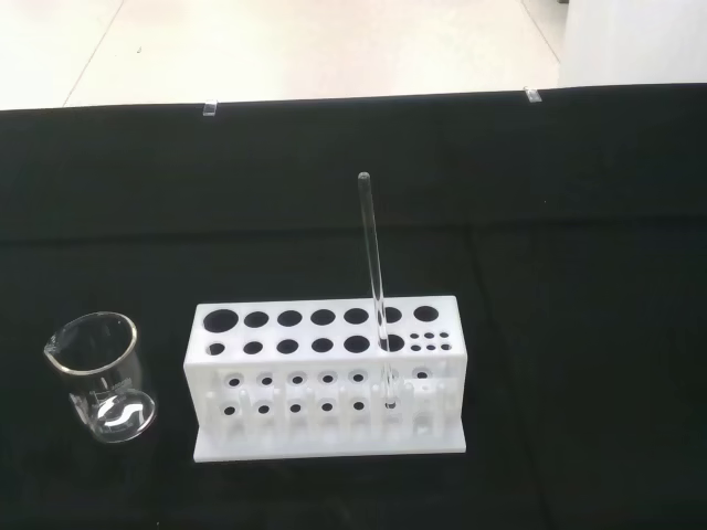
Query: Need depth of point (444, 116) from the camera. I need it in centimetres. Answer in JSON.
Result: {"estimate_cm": 100.4}
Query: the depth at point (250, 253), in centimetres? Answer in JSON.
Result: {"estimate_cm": 77.4}
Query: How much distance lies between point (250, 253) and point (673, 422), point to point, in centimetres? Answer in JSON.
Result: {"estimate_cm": 46.2}
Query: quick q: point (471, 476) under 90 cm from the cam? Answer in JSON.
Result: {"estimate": true}
